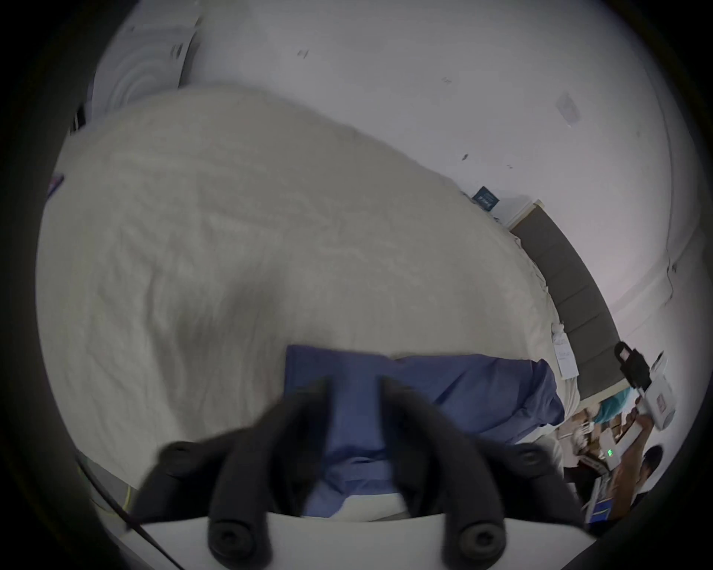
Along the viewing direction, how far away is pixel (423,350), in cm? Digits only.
25.3
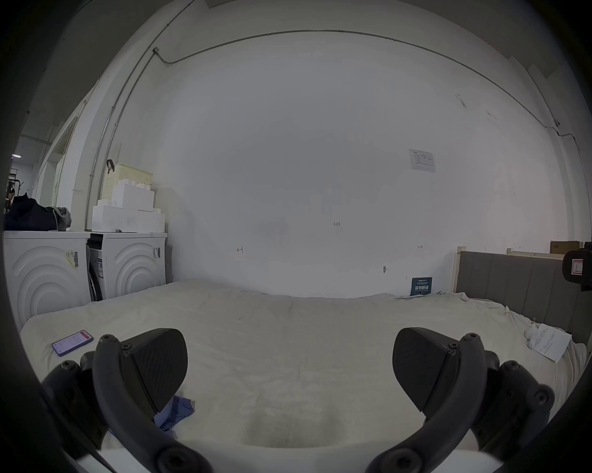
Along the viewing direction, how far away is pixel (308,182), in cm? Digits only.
121.6
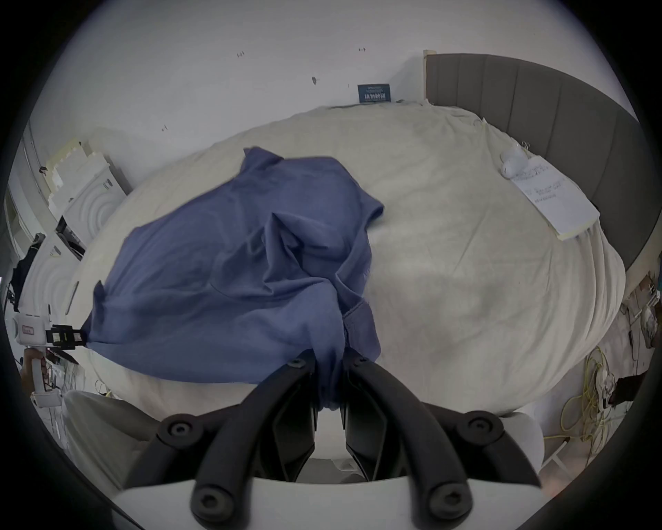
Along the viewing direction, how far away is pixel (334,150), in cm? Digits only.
37.6
